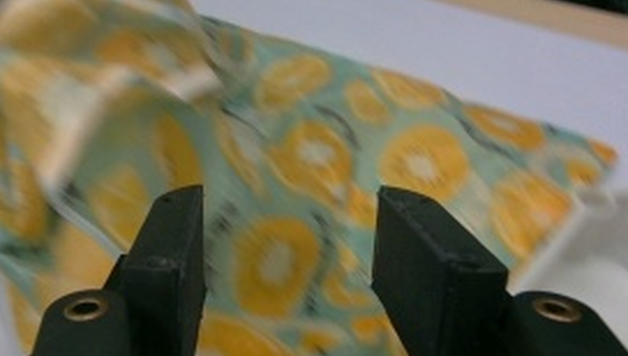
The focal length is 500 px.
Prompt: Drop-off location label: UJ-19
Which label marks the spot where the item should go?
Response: UJ-19

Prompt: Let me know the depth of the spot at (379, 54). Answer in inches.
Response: 16.1 inches

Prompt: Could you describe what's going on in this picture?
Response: Two dark gripper fingers point at a soft-looking item with a yellow fruit-like print on a pale green background. It lies on a light surface, with something white at the right edge. The picture is rather blurry.

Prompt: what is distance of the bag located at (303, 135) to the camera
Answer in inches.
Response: 10.7 inches

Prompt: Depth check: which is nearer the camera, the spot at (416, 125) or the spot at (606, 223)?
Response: The spot at (606, 223)

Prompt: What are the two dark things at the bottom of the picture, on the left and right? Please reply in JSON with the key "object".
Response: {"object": "gripper fingers"}

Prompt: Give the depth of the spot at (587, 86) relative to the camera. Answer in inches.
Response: 14.4 inches

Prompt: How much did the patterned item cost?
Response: The photo can't tell me that.

